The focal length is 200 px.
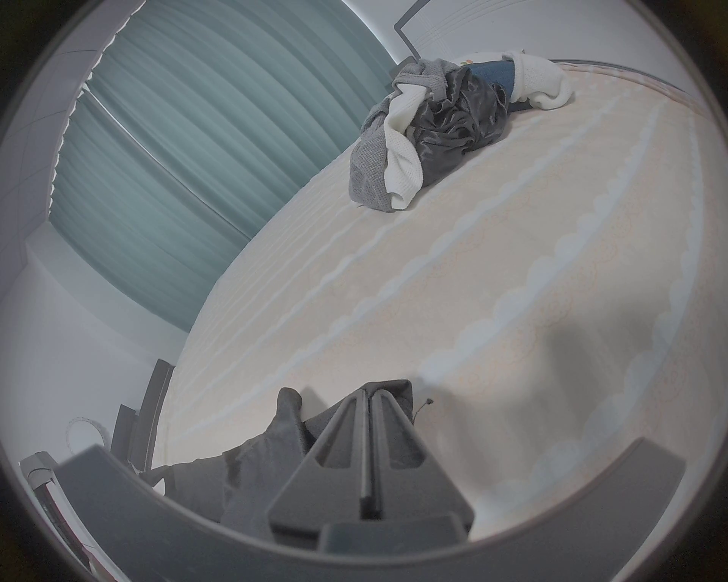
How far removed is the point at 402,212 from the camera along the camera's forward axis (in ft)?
0.713

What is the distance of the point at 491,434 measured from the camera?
2.75 inches

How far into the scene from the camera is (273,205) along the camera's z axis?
1.397 m

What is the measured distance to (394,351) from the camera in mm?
130

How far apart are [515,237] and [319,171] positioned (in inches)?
61.26

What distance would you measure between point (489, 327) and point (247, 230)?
5.852ft

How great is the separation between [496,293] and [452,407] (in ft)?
0.233

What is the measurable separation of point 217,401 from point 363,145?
17.17 inches

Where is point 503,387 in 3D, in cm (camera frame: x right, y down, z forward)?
(6.9, 4.7, 7.9)

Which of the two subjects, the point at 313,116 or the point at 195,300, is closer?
the point at 313,116

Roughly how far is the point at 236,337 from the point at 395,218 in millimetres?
350

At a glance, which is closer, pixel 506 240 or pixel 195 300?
pixel 506 240

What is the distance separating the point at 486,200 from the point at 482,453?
0.185 m

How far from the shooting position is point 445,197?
7.30 inches

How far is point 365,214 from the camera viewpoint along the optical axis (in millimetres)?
272

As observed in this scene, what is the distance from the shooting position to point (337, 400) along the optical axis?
5.25 inches

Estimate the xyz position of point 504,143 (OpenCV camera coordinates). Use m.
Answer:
(0.177, -0.185, 0.175)

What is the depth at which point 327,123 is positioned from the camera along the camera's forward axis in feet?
3.685

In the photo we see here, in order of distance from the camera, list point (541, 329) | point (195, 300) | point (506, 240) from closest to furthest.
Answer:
point (541, 329) < point (506, 240) < point (195, 300)

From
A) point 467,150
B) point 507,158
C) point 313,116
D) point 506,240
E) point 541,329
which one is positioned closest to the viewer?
point 541,329

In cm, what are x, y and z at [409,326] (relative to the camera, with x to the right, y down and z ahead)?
(3.2, 2.4, 13.3)

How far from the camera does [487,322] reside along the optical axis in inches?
3.99

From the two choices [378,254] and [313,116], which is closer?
[378,254]
